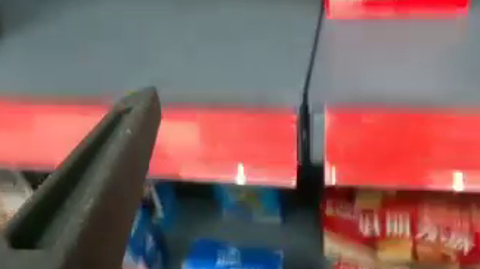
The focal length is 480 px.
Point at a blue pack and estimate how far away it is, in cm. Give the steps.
Pixel: (250, 203)
Edge pixels: (218, 202), (281, 205)
Size in pixels = sqrt((281 - 218)**2 + (205 - 202)**2) = 63 px
Actual size ~ 8.9 cm
Distance = focal length * actual size / size in pixels = 480 * 8.9 / 63 = 67.8 cm
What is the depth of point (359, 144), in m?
0.27
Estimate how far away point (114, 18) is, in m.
0.35
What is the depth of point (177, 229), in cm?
64.9
